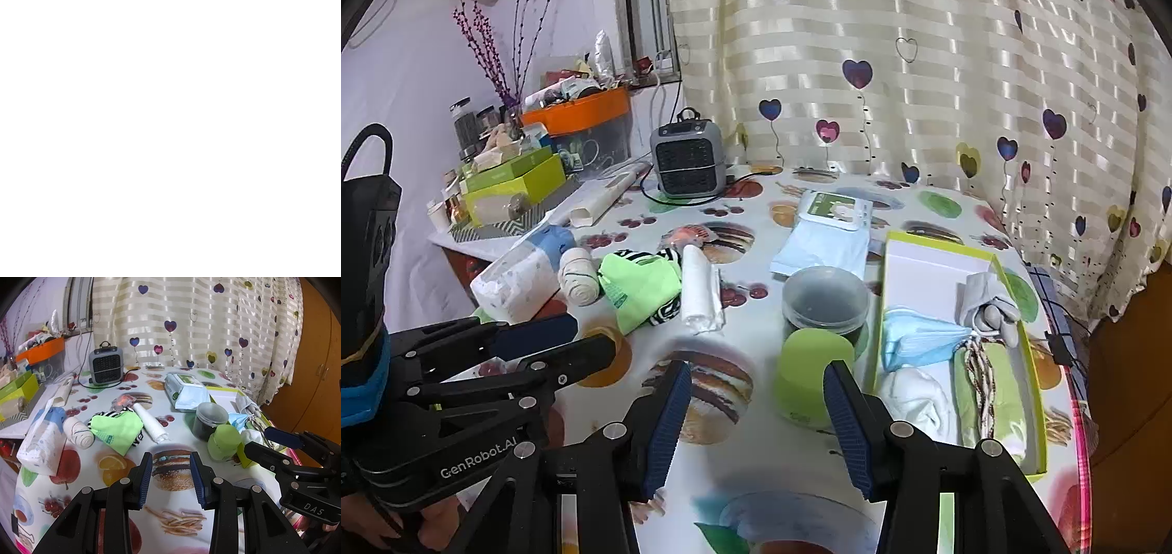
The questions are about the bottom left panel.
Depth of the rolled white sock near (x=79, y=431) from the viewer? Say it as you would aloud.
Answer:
Twenty centimetres.
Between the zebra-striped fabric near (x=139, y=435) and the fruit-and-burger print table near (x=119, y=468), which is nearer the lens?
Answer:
The fruit-and-burger print table.
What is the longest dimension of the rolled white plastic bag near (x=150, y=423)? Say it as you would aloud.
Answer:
Eleven centimetres.
